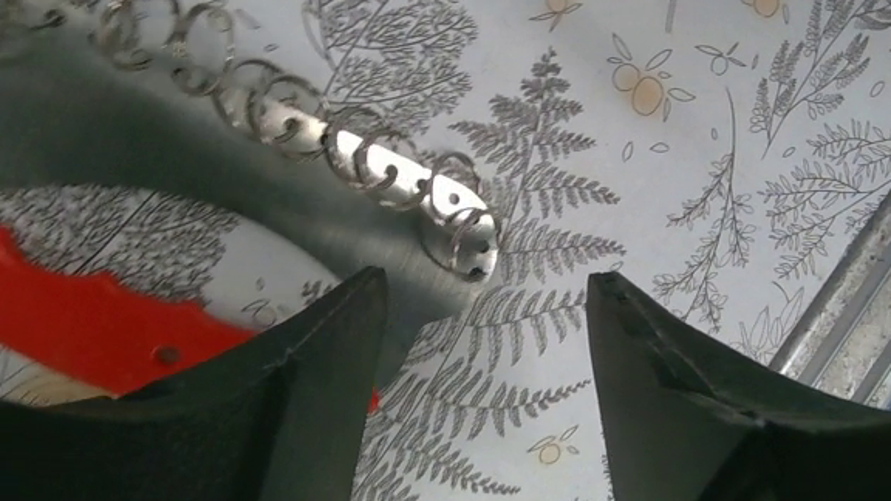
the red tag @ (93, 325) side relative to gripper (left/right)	left
